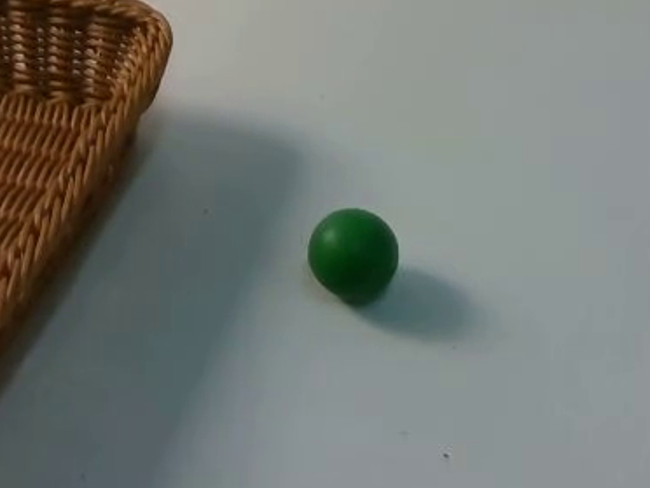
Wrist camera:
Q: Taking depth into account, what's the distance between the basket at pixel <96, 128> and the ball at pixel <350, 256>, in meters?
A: 0.140 m
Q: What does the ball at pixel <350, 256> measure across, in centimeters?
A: 4.3 cm
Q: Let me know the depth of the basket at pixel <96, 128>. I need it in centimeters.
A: 51.5 cm
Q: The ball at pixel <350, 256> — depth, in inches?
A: 19.1 in
